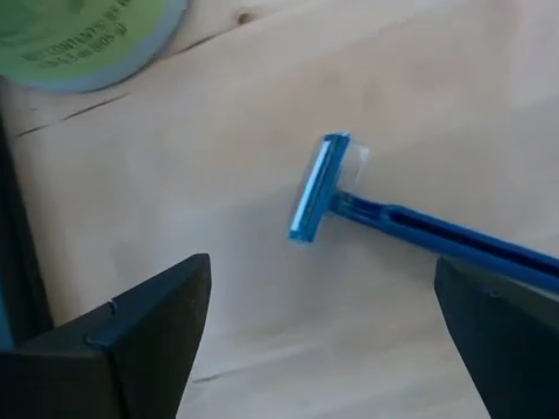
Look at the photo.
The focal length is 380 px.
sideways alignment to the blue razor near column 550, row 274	right by 8.1 cm
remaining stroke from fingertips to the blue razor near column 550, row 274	1.9 cm
